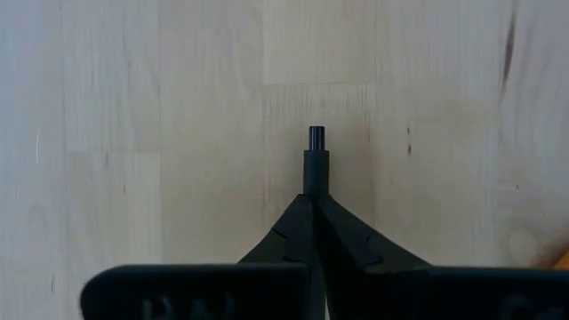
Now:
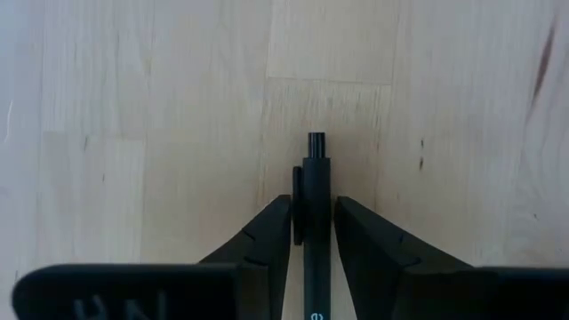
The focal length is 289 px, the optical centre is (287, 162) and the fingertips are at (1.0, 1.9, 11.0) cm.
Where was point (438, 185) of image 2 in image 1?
[426, 166]
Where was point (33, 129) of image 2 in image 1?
[58, 150]
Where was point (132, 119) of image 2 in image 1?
[147, 134]
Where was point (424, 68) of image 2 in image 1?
[402, 67]
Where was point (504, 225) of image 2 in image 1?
[490, 198]
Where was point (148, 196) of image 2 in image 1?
[165, 202]
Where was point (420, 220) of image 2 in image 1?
[412, 201]
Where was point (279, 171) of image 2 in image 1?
[282, 166]
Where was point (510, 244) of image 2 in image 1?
[496, 214]
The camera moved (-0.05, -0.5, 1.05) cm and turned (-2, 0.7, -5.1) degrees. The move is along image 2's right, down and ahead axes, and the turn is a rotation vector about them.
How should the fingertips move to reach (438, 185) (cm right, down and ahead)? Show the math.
Match in image 1: (426, 166)
Lens distortion: small
Corrected for the turn = (426, 166) rotated by (2, -0.7, 5.1) degrees = (421, 168)
Parallax in x = 421 - 438 = -17 px
Pixels from centre = 421 - 287 = 134 px
Depth = (focal length · move right - pixels from centre · move ahead) / parallax = (289 · (-0.05) - 134 · 1.05) / (-17) = (-14.45 - 140.7) / (-17) = -155.15 / (-17) = 9.1 cm
Right of the camera = (x - centre x) · depth / focal length = (438 - 287) · 9.1 / 289 = 4.8 cm
Down from the camera = (y - centre y) · depth / focal length = (185 - 162) · 9.1 / 289 = 0.7 cm
From the fingertips = (right, down, depth) - fingertips = (4.8, 0.7, 9.1) - (1.0, 1.9, 11.0) = (3.8, -1.2, -1.9) cm
Between the fingers? maybe
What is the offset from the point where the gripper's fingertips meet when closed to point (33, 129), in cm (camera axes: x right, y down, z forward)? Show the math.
Match in image 1: (58, 150)
Lens distortion: small
Corrected for the turn = (58, 150) rotated by (2, -0.7, 5.1) degrees = (54, 119)
Parallax in x = 54 - 33 = 21 px
Pixels from centre = 54 - 287 = -233 px
Depth = (focal length · move right - pixels from centre · move ahead) / parallax = (289 · (-0.05) - (-233) · 1.05) / 21 = (-14.45 - (-244.65)) / 21 = 230.2 / 21 = 11.0 cm
Right of the camera = (x - centre x) · depth / focal length = (33 - 287) · 11.0 / 289 = -9.7 cm
Down from the camera = (y - centre y) · depth / focal length = (129 - 162) · 11.0 / 289 = -1.3 cm
From the fingertips = (right, down, depth) - fingertips = (-9.7, -1.3, 11.0) - (1.0, 1.9, 11.0) = (-10.7, -3.2, 0.0) cm
Between the fingers? no
